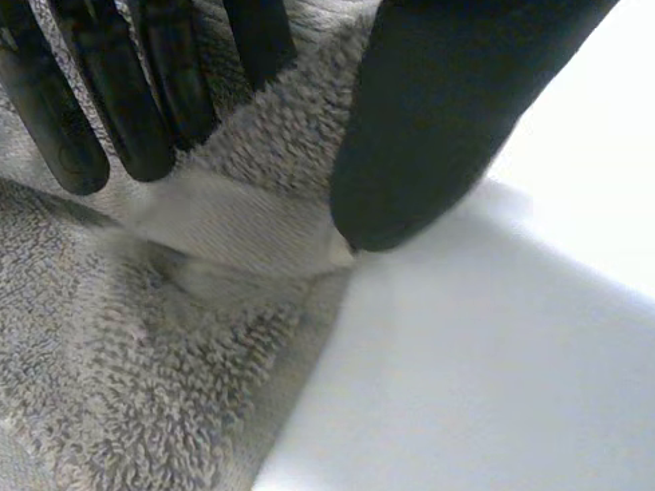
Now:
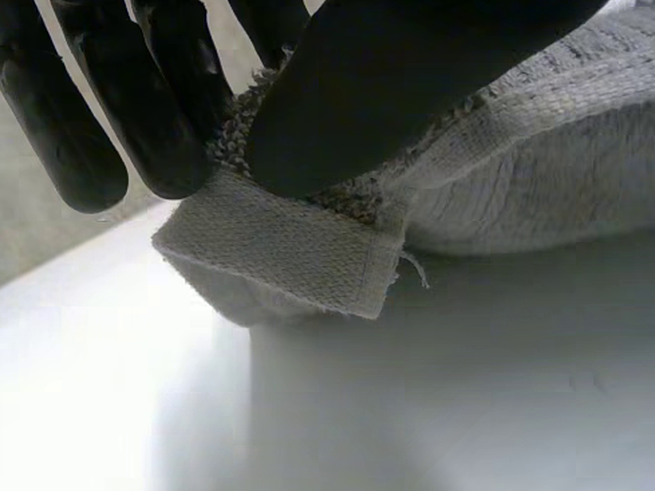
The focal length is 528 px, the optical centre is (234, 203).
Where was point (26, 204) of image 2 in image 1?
out of view
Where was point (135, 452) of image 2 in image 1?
out of view
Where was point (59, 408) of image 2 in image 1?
out of view
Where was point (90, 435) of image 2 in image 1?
out of view
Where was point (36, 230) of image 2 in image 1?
out of view
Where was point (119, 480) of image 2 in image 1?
out of view
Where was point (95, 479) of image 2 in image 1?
out of view
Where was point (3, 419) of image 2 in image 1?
out of view
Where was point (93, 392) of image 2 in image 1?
out of view
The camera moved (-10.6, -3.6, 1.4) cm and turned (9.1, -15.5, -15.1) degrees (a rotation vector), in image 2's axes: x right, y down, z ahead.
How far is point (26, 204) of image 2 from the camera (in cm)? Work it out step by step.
Match in image 1: out of view, so can't triangulate
Estimated depth ≈ 63.8 cm
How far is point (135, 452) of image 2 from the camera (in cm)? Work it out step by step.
Match in image 1: out of view, so can't triangulate
Estimated depth ≈ 24.5 cm
